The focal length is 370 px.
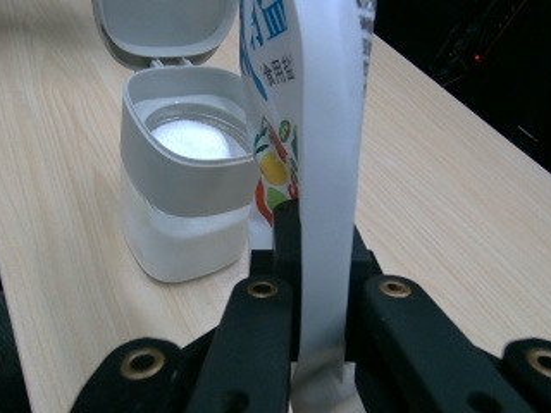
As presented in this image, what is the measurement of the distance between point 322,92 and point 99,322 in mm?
191

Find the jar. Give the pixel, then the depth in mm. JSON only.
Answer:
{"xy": [185, 184], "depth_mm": 165}

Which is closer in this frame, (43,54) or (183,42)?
(183,42)

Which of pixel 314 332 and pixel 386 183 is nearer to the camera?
pixel 314 332

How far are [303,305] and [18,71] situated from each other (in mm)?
352

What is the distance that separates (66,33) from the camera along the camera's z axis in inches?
14.56

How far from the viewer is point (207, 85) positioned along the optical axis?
21.6 cm

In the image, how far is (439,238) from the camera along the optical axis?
1.100ft

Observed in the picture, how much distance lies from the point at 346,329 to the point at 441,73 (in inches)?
82.12

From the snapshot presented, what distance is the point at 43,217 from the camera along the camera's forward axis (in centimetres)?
23.2

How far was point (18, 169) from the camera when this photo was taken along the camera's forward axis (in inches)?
9.81

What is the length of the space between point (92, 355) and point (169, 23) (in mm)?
177

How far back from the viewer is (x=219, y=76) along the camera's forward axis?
0.704 feet

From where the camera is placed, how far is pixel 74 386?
17.9 centimetres

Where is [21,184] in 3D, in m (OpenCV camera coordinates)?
(-0.166, -0.014, 0.242)

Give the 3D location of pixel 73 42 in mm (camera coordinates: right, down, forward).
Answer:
(-198, -161, 363)

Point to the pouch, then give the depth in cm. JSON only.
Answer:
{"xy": [315, 155], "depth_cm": 6.6}

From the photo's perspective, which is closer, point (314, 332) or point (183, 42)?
point (314, 332)

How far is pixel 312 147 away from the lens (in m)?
0.066
